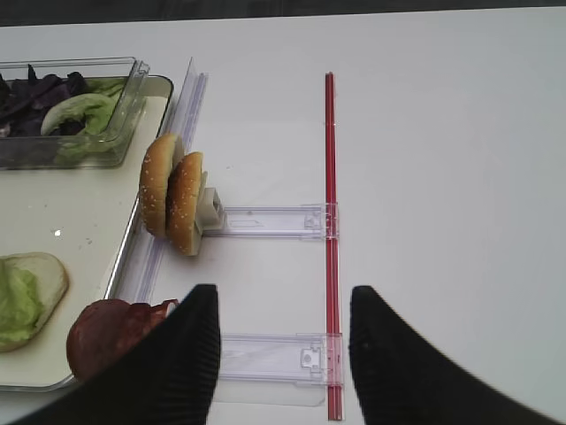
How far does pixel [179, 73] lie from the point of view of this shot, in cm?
57.2 cm.

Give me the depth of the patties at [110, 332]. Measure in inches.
11.8 in.

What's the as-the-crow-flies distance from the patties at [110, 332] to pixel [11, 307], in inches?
4.1 in.

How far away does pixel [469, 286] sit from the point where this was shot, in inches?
14.4 in.

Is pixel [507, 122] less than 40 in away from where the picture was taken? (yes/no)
Yes.

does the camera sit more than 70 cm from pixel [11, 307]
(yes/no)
No.

